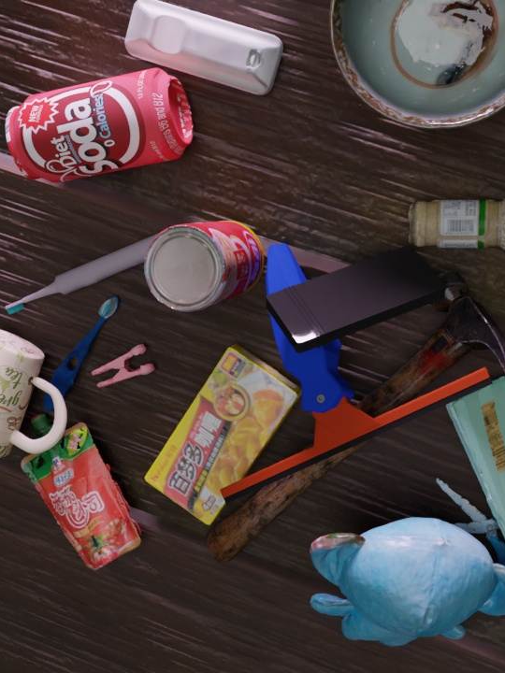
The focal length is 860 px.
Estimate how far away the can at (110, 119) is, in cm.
72.1
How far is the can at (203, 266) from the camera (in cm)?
69.7
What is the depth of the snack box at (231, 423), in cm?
77.1
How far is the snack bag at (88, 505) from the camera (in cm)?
80.5
